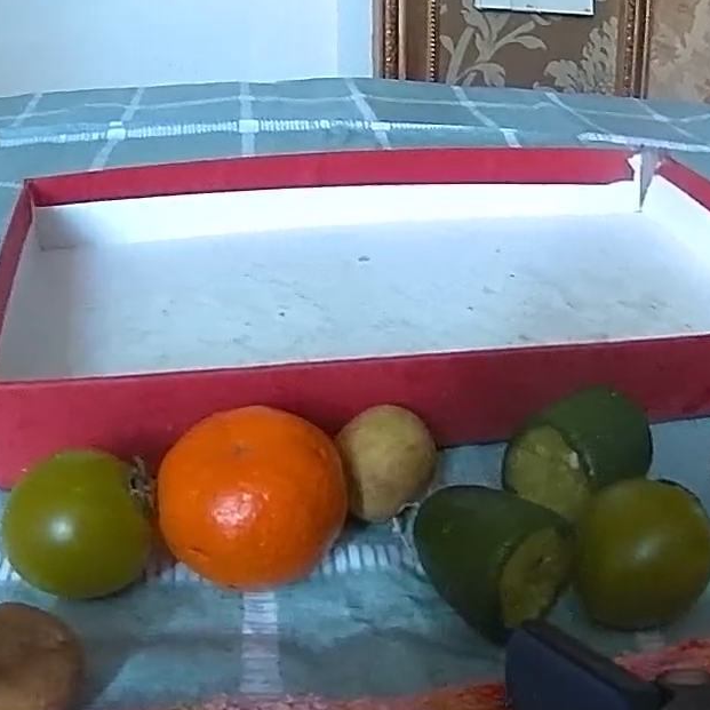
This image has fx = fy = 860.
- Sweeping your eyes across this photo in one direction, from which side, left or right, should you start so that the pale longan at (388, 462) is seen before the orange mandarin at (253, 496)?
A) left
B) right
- B
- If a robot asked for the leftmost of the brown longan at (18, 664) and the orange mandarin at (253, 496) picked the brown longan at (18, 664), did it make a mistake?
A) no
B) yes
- A
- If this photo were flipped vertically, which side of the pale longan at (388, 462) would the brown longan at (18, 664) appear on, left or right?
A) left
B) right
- A
